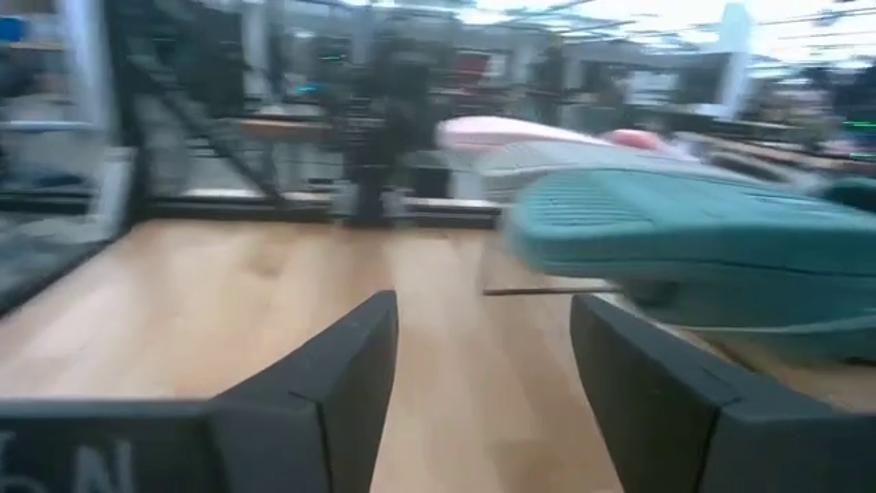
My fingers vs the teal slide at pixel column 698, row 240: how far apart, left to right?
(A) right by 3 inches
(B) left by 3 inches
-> A
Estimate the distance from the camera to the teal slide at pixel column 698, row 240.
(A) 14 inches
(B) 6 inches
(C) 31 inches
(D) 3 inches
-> B
